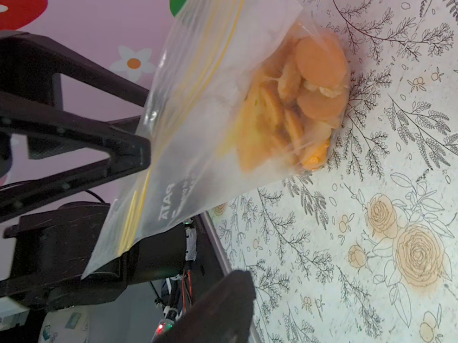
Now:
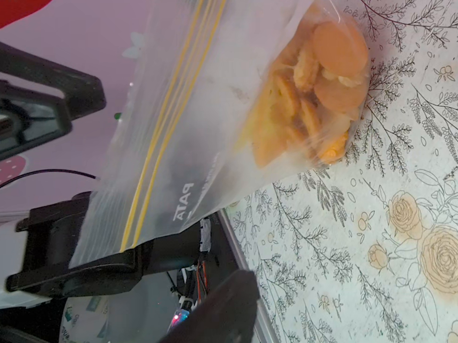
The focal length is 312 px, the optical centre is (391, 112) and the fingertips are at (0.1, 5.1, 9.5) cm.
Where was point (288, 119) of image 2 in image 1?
[272, 127]
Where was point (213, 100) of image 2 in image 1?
[202, 110]
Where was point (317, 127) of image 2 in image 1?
[299, 134]
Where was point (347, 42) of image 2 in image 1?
[326, 56]
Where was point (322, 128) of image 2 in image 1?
[304, 135]
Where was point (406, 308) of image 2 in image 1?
[382, 303]
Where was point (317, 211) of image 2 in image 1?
[301, 216]
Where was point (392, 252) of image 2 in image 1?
[370, 251]
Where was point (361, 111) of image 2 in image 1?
[341, 120]
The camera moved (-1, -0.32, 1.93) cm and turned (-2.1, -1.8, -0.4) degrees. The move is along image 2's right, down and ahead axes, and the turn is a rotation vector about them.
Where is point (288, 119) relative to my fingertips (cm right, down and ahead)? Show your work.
Same point in image 1: (272, 127)
Lens distortion: small
Corrected for the turn = (272, 127) rotated by (2.1, 1.8, 0.4) degrees = (283, 115)
Disparity in x = 283 - 288 = -5 px, too small to triangulate
Estimated depth: about 22.0 cm
Right of the camera = (x - centre x) * depth / focal length = (288 - 391) * 22.0 / 312 = -7.3 cm
Down from the camera = (y - centre y) * depth / focal length = (119 - 112) * 22.0 / 312 = 0.5 cm
Offset = (right, down, depth) - fingertips = (-7.3, 0.5, 22.0) - (0.1, 5.1, 9.5) = (-7.4, -4.6, 12.5) cm
Would closing now pinch that exact spot? no
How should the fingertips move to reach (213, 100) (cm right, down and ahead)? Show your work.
Same point in image 1: (202, 110)
Lens distortion: small
Corrected for the turn = (202, 110) rotated by (2.1, 1.8, 0.4) degrees = (215, 97)
Disparity in y = 97 - 100 = -3 px, too small to triangulate
Estimated depth: about 15.7 cm
Right of the camera = (x - centre x) * depth / focal length = (213 - 391) * 15.7 / 312 = -9.0 cm
Down from the camera = (y - centre y) * depth / focal length = (100 - 112) * 15.7 / 312 = -0.6 cm
Offset = (right, down, depth) - fingertips = (-9.0, -0.6, 15.7) - (0.1, 5.1, 9.5) = (-9.1, -5.7, 6.2) cm
Would closing now pinch that exact spot? no
